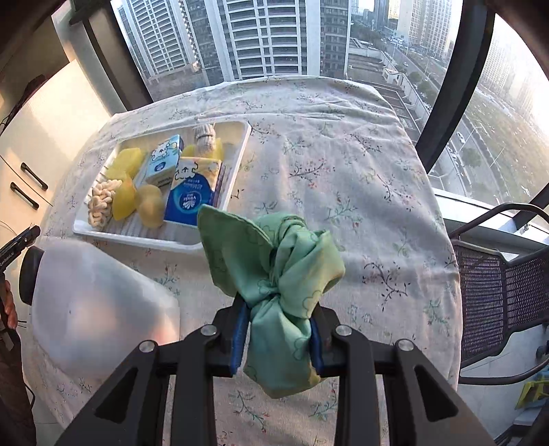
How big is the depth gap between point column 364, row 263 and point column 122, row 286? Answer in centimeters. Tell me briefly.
The range offset of point column 364, row 263 beyond point column 122, row 286 is 7.9 centimetres.

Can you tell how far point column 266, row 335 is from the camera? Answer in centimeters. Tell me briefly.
Point column 266, row 335 is at a depth of 8.5 centimetres.

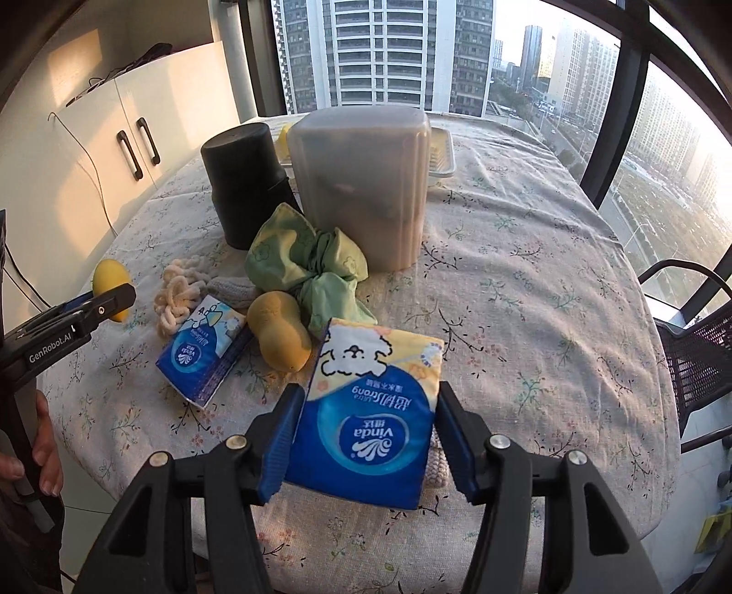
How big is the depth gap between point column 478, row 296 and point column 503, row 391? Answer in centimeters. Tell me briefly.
The range offset of point column 478, row 296 beyond point column 503, row 391 is 4.8 centimetres.

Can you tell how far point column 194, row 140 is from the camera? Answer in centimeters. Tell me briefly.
Point column 194, row 140 is at a depth of 52.4 centimetres.

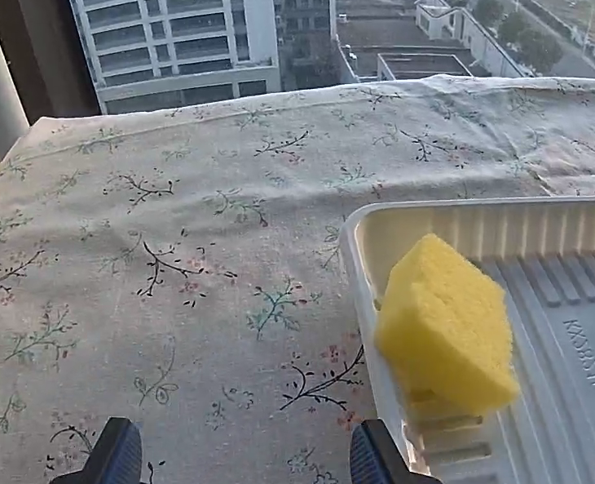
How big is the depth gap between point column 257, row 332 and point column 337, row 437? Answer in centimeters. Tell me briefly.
The range offset of point column 257, row 332 beyond point column 337, row 437 is 4.1 centimetres.

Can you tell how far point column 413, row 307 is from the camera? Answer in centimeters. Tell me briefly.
Point column 413, row 307 is at a depth of 18.9 centimetres.

